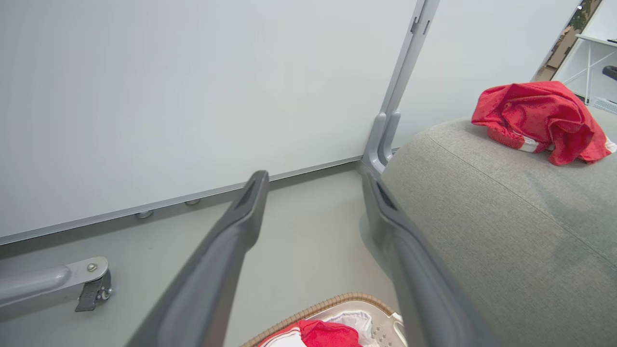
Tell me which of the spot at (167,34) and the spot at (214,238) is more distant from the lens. The spot at (167,34) is more distant.
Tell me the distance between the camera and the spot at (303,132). About 24.8 in from the camera.
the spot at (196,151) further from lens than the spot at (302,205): No
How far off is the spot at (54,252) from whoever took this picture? Depth: 18.6 in.
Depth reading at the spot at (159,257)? Looks like 20.1 in.
